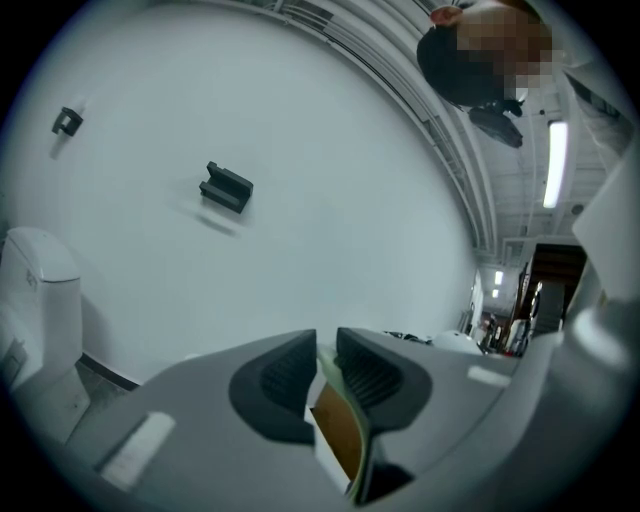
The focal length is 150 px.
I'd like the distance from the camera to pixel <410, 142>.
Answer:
around 1.107 meters
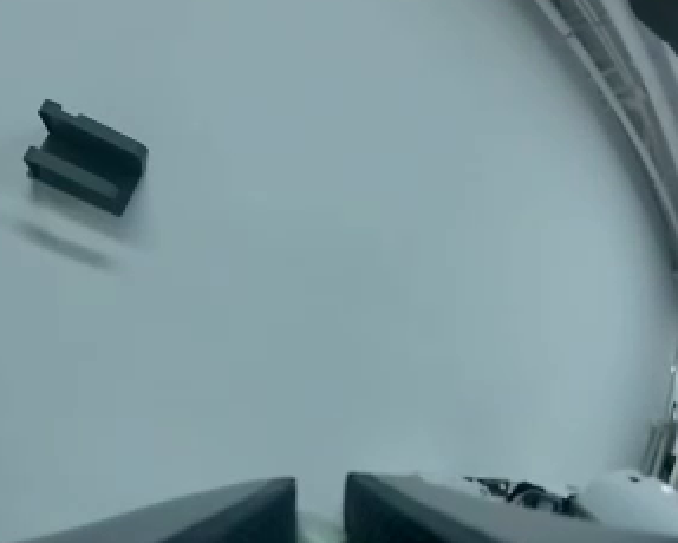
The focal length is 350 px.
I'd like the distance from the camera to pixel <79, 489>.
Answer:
around 0.455 meters
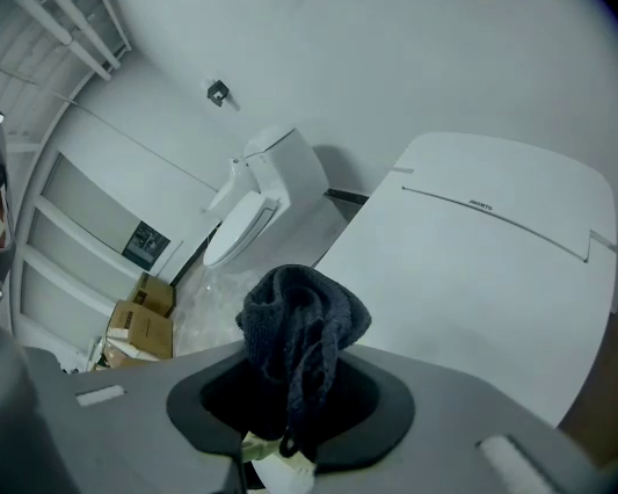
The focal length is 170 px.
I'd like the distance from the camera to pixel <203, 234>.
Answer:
around 2.221 meters
